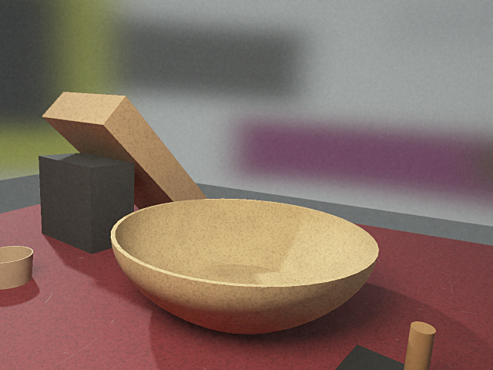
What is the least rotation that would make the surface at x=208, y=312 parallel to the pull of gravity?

~33 degrees

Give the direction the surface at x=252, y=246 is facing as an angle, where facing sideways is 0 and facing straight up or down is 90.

~49 degrees

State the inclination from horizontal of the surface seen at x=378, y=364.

~0 degrees

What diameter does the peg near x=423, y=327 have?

~16 millimeters

